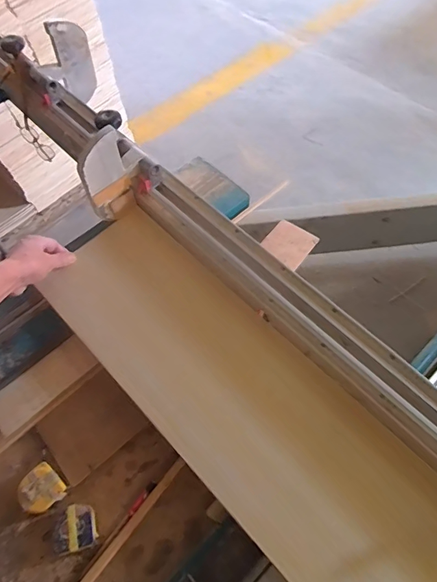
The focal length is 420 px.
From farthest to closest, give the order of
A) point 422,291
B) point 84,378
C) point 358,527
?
point 422,291
point 84,378
point 358,527

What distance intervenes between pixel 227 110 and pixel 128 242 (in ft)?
4.485

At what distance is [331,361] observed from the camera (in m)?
0.572

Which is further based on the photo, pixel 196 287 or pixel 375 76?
pixel 375 76

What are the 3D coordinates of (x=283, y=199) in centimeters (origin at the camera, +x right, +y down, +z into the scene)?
(25.3, -36.0, 165.2)

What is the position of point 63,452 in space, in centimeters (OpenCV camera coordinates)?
(-22.0, 22.9, 59.6)

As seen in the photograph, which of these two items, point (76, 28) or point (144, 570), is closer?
point (144, 570)

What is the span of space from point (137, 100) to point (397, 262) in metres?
1.353

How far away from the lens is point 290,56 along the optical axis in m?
2.026

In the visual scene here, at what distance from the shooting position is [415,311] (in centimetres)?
140.3

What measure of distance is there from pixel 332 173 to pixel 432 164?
40.2cm

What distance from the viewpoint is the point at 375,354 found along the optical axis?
0.559m

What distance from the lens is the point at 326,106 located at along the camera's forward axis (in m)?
1.920

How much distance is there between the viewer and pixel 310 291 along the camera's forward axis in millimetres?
601

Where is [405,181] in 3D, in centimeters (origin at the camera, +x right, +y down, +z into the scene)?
(74.7, -43.9, 168.1)

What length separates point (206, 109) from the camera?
188.9 cm

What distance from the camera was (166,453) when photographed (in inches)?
23.45

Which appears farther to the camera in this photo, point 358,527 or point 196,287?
point 196,287

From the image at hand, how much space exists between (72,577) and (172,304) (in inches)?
15.83

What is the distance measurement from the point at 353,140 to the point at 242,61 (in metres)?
0.672

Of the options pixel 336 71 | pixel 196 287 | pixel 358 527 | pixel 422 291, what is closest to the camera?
pixel 358 527

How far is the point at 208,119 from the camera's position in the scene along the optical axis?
1852 millimetres

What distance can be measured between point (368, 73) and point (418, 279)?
1188mm
